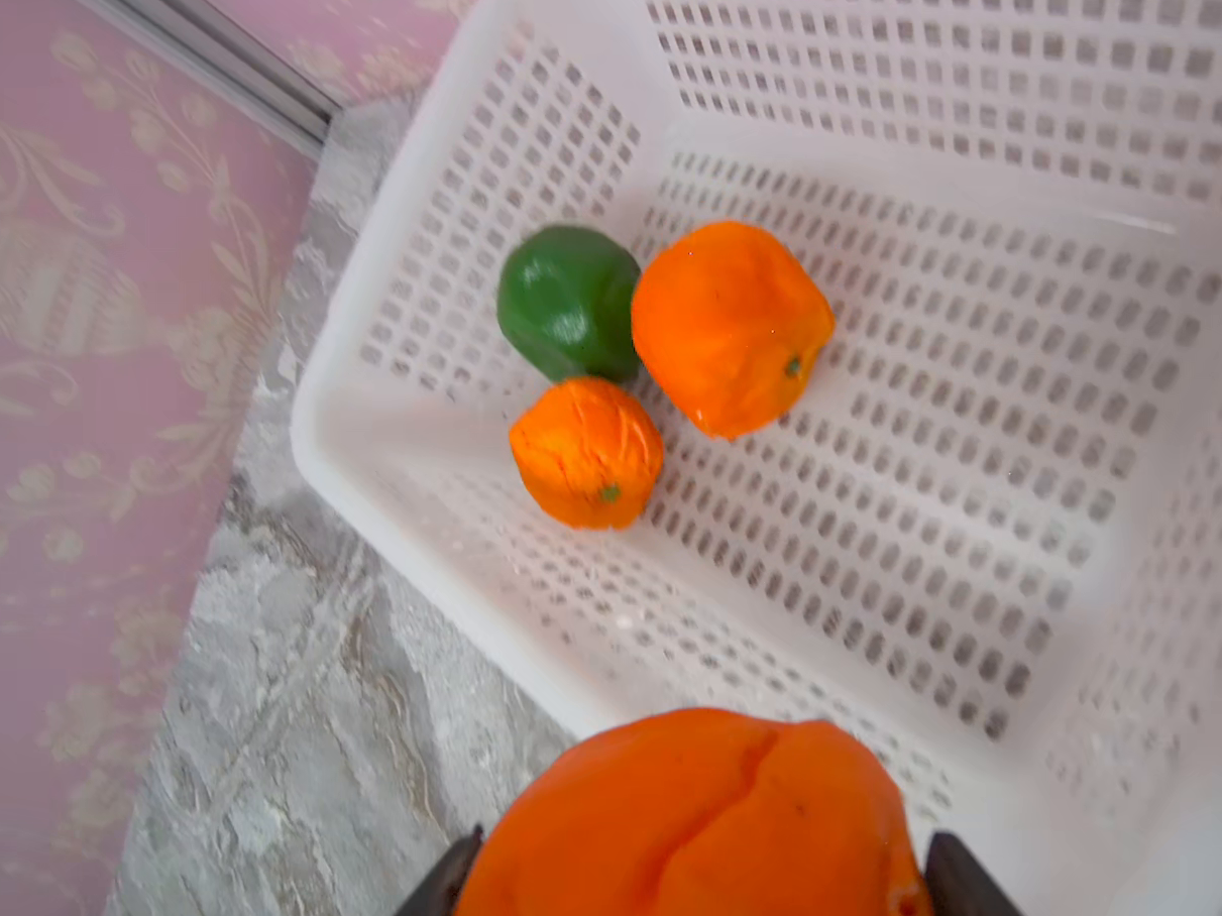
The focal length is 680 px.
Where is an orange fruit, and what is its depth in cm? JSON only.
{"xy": [584, 438], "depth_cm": 28.2}
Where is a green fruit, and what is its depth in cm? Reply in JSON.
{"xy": [570, 274], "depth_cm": 29.1}
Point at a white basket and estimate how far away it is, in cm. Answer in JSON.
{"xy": [1176, 168], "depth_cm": 22.8}
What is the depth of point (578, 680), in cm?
20.5
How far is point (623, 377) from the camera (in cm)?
31.6
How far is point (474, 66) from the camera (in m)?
0.300
